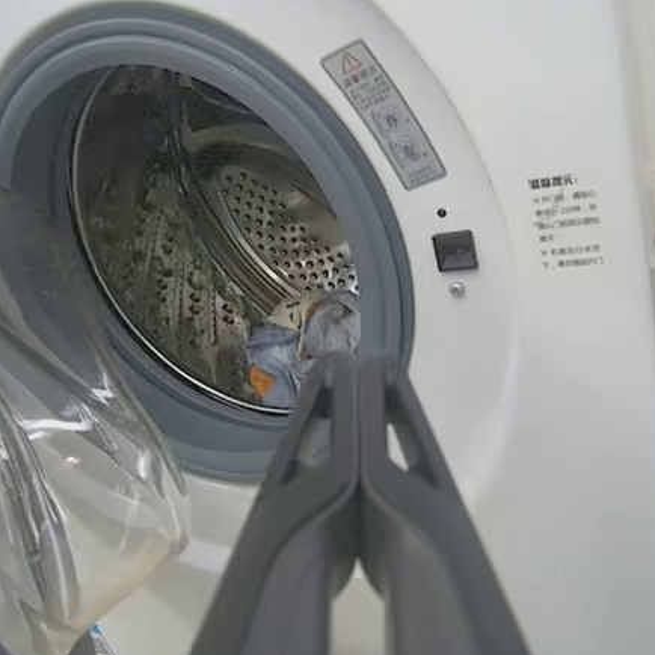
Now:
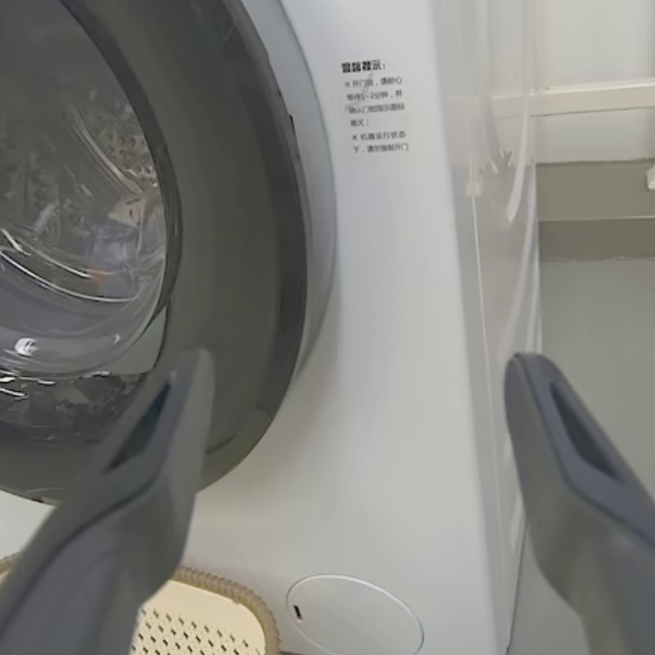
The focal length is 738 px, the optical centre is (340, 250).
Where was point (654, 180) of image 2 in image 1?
out of view
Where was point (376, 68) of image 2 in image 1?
[567, 183]
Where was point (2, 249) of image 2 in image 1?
[168, 359]
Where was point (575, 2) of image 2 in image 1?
out of view
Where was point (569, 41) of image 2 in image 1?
out of view
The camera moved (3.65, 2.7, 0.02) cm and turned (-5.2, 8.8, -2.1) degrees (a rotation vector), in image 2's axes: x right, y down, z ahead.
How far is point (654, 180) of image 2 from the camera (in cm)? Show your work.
In image 1: out of view, so can't triangulate
Depth by eye ≈ 113.2 cm
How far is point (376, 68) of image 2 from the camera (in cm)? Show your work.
In image 1: (567, 183)
Lens distortion: small
With the camera's turn undone = (567, 183) rotated by (5.2, -8.8, 2.1) degrees = (453, 124)
Parallax in x = 453 − 376 = 77 px
Pixels from centre = 453 − 340 = 113 px
Depth = (focal length × move right − pixels from centre × move ahead) ÷ parallax = (738 × 3.65 − 113 × 0.02) ÷ 77 = (2693.7 − 2.26) ÷ 77 = 2691.44 ÷ 77 = 35.0 cm
